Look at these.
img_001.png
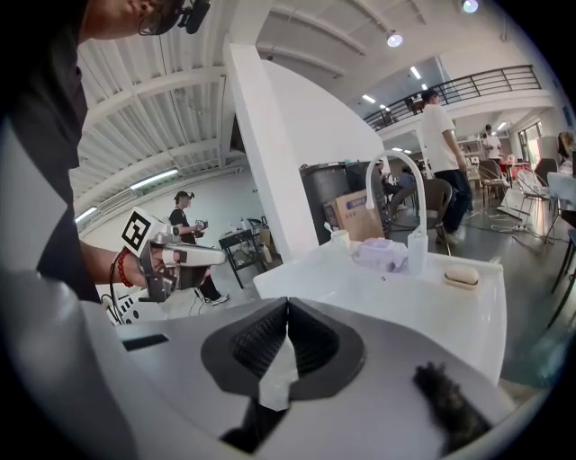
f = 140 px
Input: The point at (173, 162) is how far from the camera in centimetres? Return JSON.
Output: {"value_cm": 213}
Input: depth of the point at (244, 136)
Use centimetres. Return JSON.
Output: {"value_cm": 87}
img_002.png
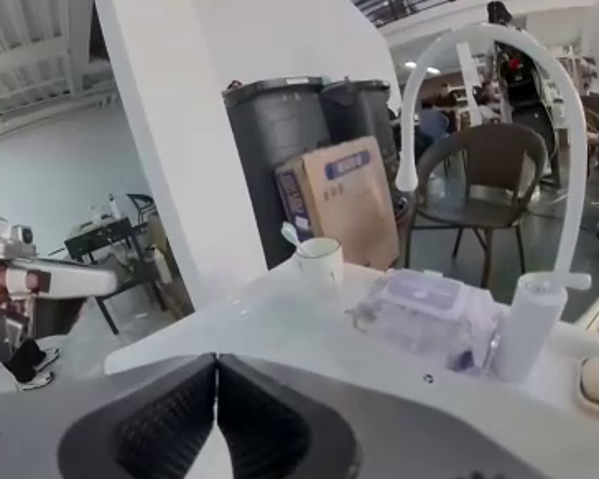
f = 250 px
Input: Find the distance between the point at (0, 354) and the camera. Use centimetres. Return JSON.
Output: {"value_cm": 11}
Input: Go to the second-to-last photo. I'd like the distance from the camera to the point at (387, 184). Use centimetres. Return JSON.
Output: {"value_cm": 241}
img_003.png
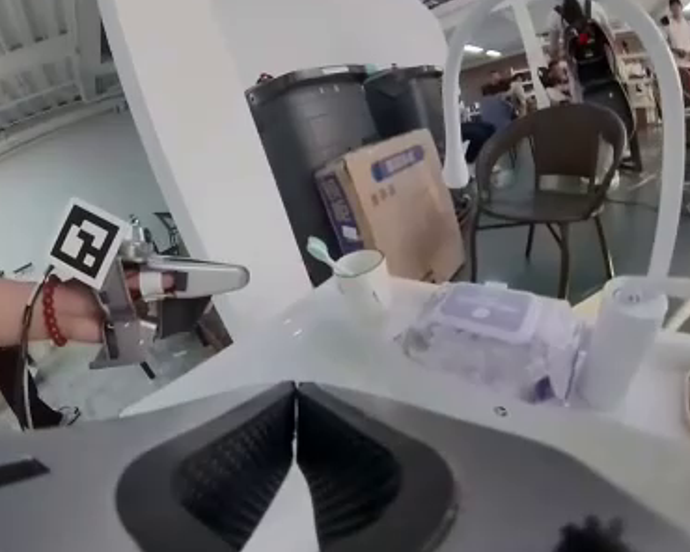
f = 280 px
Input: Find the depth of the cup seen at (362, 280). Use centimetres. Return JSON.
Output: {"value_cm": 38}
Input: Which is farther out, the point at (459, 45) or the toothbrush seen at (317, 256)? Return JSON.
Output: {"value": "toothbrush seen at (317, 256)"}
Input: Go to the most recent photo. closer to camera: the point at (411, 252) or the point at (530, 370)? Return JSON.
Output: {"value": "point at (530, 370)"}
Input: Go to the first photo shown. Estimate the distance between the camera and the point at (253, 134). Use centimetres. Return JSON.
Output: {"value_cm": 73}
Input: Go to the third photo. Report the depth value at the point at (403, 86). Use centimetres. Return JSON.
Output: {"value_cm": 136}
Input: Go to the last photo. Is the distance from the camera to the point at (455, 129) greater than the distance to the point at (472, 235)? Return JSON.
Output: {"value": false}
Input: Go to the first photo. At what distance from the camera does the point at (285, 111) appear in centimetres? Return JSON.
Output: {"value_cm": 185}
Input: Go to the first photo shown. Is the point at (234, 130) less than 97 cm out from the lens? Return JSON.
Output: {"value": false}
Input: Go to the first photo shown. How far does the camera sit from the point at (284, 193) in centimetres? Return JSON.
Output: {"value_cm": 84}
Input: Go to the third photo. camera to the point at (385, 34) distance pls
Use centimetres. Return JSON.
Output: {"value_cm": 223}
